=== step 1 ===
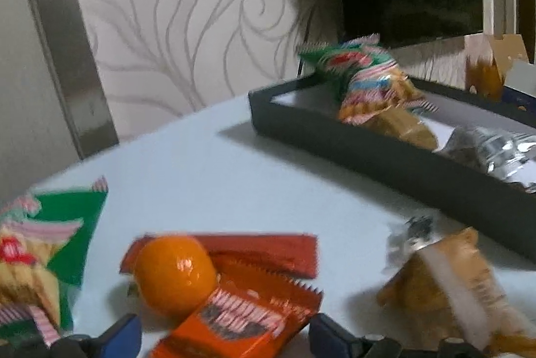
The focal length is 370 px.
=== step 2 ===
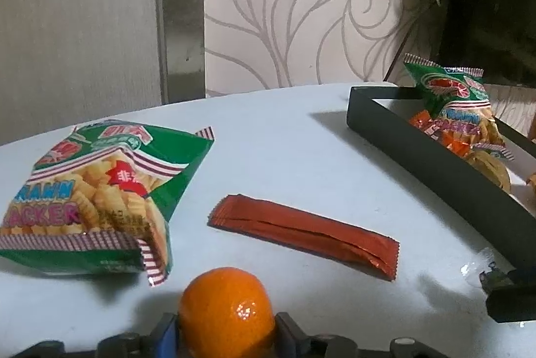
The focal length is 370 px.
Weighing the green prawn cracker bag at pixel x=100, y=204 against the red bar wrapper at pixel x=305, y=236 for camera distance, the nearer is the green prawn cracker bag.
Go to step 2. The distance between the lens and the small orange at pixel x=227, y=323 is 12.6 cm.
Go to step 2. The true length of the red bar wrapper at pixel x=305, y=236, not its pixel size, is 12.0 cm.
